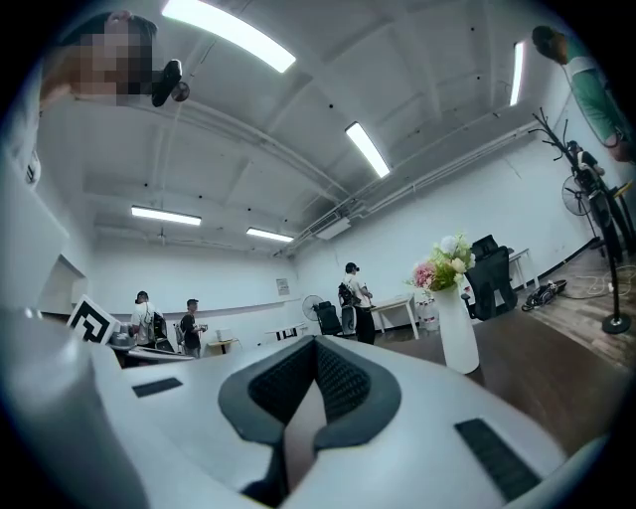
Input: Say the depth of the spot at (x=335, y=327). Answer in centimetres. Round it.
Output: ~326 cm
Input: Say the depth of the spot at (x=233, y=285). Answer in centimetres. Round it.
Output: ~346 cm
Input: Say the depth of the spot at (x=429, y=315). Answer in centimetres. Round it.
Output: ~221 cm
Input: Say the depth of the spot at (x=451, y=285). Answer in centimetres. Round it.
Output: ~28 cm
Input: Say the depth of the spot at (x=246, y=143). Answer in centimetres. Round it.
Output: ~175 cm
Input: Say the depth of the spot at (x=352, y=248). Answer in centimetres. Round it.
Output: ~388 cm
